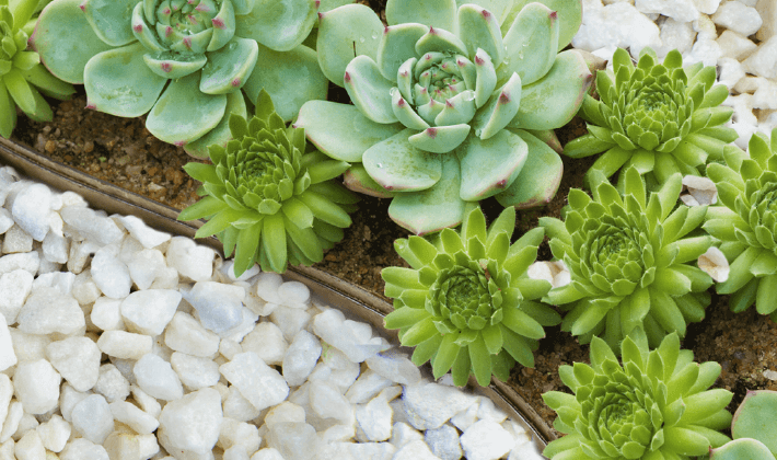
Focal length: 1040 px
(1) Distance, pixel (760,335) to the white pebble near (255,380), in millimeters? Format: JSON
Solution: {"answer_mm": 187}
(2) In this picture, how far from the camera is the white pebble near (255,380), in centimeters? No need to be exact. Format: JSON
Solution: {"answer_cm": 40}
